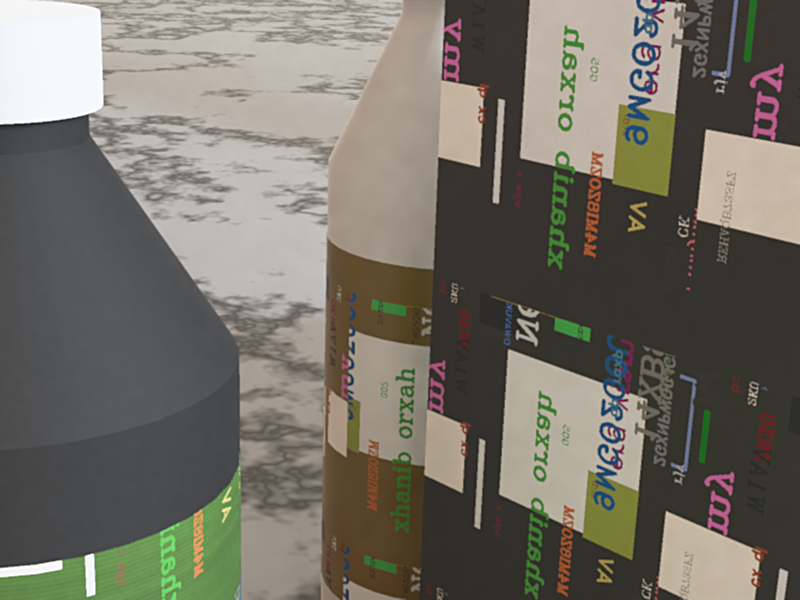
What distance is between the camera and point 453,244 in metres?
0.26

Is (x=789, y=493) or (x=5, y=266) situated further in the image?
(x=789, y=493)

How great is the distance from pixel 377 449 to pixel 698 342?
105mm

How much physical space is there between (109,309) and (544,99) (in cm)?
9.6

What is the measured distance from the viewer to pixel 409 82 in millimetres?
292

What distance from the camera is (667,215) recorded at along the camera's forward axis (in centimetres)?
22.4

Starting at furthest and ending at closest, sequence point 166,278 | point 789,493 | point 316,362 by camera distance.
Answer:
point 316,362
point 789,493
point 166,278

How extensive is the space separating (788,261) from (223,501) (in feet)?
0.31

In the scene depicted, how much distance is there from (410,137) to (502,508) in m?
0.08

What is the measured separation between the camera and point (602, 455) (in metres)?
0.24

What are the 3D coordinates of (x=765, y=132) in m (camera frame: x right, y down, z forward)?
(0.057, -0.026, 0.208)

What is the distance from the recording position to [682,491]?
233 mm

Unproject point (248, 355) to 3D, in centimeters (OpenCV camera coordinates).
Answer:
(-6.1, 2.2, 53.4)

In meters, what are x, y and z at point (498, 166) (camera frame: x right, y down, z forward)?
(0.018, -0.025, 0.250)

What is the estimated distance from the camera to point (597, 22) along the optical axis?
22.7 cm

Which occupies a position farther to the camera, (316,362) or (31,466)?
(316,362)

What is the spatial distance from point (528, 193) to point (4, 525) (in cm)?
11.6

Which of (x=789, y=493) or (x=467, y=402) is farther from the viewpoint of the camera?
(x=467, y=402)

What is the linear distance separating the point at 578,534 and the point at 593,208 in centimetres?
6.3

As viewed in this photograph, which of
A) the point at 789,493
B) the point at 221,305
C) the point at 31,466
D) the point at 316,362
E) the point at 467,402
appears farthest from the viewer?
the point at 221,305

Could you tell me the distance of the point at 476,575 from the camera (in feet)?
0.91

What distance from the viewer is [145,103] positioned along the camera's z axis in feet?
3.54

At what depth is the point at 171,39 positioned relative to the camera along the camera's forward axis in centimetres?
147.4
